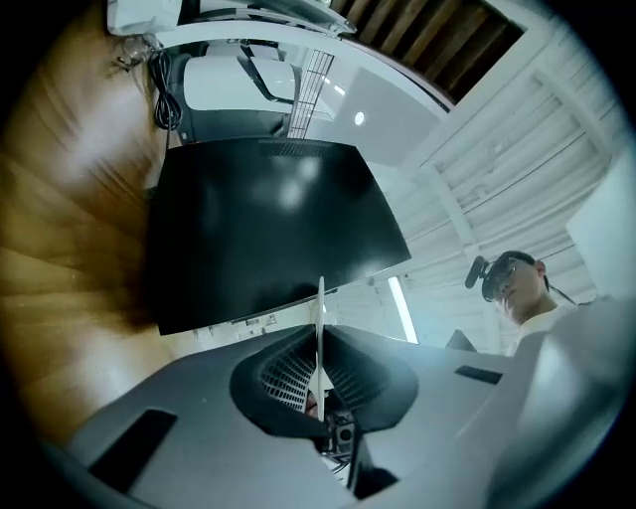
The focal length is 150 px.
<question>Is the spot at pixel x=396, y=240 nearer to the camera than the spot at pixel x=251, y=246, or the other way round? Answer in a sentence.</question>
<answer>Comparing how far the spot at pixel x=251, y=246 and the spot at pixel x=396, y=240 are from the camera, the nearer is the spot at pixel x=251, y=246.</answer>
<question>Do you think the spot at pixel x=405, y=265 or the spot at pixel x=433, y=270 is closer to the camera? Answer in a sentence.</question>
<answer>Comparing how far the spot at pixel x=405, y=265 and the spot at pixel x=433, y=270 are from the camera, the nearer is the spot at pixel x=433, y=270.</answer>
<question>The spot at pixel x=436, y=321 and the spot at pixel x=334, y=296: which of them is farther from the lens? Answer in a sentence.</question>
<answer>Between the spot at pixel x=436, y=321 and the spot at pixel x=334, y=296, the one lying at greater depth is the spot at pixel x=334, y=296.</answer>
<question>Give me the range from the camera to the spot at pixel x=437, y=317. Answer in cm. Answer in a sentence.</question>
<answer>From where the picture was taken, the spot at pixel x=437, y=317 is about 211 cm away.</answer>
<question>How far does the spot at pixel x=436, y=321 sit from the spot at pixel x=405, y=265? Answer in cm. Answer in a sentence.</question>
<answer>The vector from the spot at pixel x=405, y=265 to the spot at pixel x=436, y=321 has a length of 117 cm.</answer>
